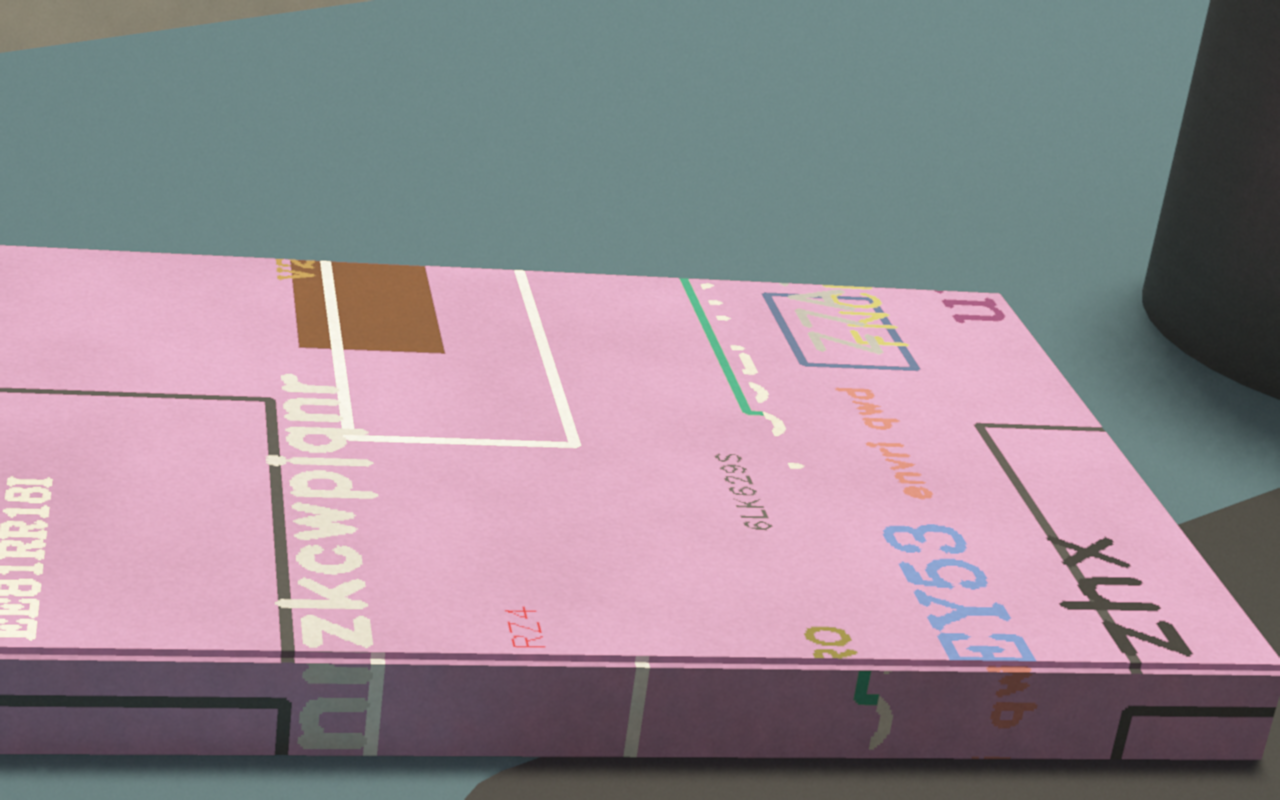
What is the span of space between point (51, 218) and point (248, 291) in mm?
70

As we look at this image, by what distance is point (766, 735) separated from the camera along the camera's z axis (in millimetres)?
285

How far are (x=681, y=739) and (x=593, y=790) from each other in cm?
1.4

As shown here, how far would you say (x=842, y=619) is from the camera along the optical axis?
0.291 m

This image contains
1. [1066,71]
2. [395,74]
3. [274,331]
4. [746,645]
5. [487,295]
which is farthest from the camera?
[1066,71]

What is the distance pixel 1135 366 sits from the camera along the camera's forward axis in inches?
16.25

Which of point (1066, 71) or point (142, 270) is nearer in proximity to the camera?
point (142, 270)

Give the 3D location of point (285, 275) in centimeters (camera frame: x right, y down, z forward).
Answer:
(-5.6, -2.0, 36.7)

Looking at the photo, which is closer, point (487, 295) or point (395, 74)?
point (487, 295)

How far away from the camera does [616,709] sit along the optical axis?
0.915 feet

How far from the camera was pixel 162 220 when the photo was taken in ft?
1.371

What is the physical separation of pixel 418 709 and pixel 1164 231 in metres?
0.209

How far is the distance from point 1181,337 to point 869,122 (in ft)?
0.397

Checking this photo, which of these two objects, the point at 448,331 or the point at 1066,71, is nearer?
the point at 448,331

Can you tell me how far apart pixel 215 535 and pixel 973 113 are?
29.0 cm

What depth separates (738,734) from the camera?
0.931ft

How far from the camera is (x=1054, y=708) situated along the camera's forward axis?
290mm

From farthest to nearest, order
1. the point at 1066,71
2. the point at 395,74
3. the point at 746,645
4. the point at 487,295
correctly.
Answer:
the point at 1066,71 > the point at 395,74 > the point at 487,295 > the point at 746,645

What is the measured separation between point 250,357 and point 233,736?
81mm

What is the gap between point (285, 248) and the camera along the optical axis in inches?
16.27

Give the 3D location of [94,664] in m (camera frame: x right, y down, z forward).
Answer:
(-0.062, 0.030, 0.264)

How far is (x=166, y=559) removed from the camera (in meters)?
0.284

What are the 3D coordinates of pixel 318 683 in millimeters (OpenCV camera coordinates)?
(-37, 33, 270)
